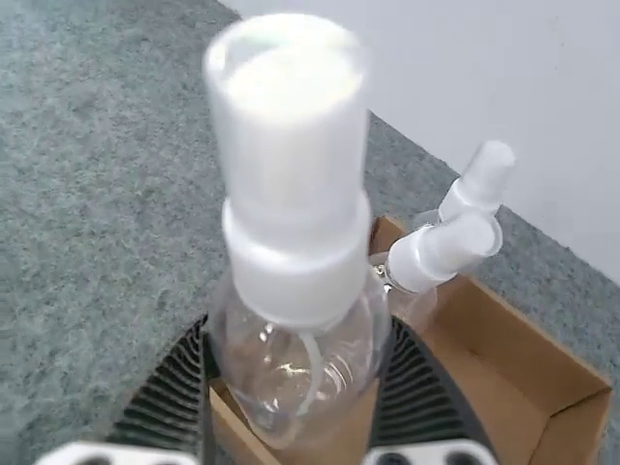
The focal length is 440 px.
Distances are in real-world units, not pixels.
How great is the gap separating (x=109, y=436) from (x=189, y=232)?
23.2 cm

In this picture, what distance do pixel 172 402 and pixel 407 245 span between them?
0.106 metres

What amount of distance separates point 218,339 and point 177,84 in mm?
332

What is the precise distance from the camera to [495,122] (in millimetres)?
360

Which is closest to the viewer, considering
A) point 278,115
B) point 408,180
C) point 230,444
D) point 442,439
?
point 278,115

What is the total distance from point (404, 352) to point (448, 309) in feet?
0.619

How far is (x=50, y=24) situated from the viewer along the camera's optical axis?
1.281 feet

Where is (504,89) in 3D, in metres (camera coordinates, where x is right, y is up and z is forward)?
(0.143, 0.112, 0.341)

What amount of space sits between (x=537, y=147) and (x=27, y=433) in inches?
15.05

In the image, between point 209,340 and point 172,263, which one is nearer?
point 209,340

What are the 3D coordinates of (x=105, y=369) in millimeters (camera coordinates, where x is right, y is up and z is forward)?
(-114, -72, 233)

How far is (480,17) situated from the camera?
0.323m

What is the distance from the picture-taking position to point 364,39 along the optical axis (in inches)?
15.47

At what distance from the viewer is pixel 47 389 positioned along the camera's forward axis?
0.222 meters

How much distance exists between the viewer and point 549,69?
312 mm

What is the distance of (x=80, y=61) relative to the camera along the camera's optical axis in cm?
36.9

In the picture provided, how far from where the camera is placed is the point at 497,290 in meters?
0.319

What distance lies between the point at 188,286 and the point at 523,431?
21.8 centimetres

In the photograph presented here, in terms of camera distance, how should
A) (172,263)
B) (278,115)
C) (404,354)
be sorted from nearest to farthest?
(278,115) → (404,354) → (172,263)

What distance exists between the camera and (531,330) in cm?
24.3

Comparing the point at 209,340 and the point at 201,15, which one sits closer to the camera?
the point at 209,340

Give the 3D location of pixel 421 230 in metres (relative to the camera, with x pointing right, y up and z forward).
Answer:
(0.038, 0.001, 0.161)

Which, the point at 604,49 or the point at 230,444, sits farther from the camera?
the point at 604,49
